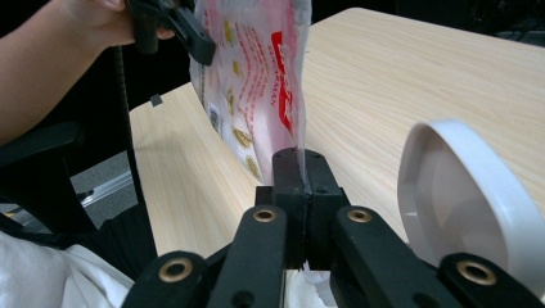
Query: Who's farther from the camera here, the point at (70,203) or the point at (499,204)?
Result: The point at (70,203), by depth.
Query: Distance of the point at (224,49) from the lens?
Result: 6.8 inches or so.
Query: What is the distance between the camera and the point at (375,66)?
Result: 18.7 inches, roughly.
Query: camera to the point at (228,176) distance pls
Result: Estimated at 14.7 inches.
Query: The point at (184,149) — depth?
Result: Somewhere near 17.1 inches.
